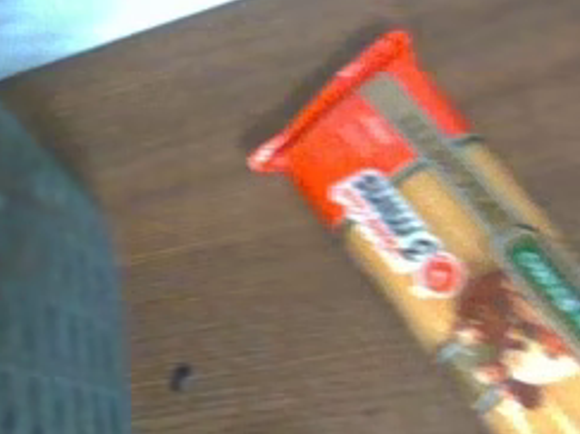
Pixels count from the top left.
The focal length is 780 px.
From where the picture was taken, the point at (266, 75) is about 46.3 centimetres away.
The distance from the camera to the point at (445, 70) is 44.0 centimetres.
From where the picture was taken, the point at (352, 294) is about 41.8 centimetres away.
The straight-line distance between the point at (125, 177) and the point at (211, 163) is 5.5 centimetres.
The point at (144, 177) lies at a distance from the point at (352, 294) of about 14.2 centimetres.
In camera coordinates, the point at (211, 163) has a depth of 45.6 centimetres.
